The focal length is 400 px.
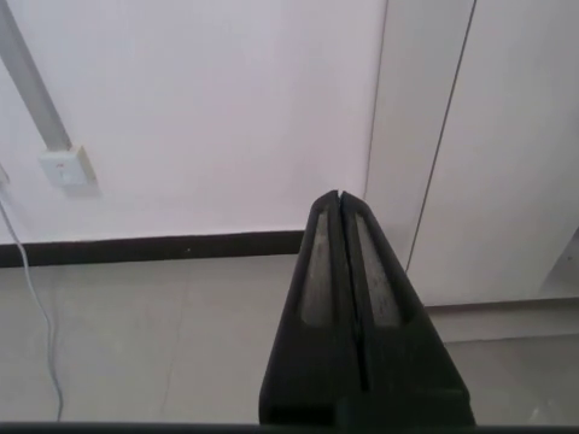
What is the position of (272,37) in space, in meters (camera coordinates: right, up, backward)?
(-0.025, 0.262, -0.575)

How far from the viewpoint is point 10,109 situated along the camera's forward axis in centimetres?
61.9

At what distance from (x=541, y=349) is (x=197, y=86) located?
2.500 feet

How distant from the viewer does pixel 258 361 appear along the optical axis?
676mm

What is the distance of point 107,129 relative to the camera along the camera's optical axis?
25.55 inches

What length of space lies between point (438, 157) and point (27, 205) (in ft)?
2.347

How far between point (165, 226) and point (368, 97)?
1.486ft

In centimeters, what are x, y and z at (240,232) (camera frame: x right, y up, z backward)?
(-9.8, -3.1, -79.8)

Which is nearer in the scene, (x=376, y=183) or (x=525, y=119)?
(x=525, y=119)

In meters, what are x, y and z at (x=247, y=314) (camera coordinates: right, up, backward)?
(-0.078, -0.185, -0.744)

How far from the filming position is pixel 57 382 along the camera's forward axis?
66.5 centimetres

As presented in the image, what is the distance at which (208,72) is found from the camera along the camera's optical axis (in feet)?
1.977

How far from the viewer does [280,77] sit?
0.612m

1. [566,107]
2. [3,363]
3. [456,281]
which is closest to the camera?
[566,107]

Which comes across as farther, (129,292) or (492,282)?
(129,292)

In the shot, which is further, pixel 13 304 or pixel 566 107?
pixel 13 304

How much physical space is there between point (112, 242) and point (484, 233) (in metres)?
0.672

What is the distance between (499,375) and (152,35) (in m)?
0.786

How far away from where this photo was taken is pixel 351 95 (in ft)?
2.072

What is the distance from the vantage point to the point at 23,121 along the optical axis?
0.632m

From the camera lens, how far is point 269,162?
0.703 metres

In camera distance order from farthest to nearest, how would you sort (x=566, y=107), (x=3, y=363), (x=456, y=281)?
1. (x=3, y=363)
2. (x=456, y=281)
3. (x=566, y=107)

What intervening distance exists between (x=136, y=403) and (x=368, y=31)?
2.258ft
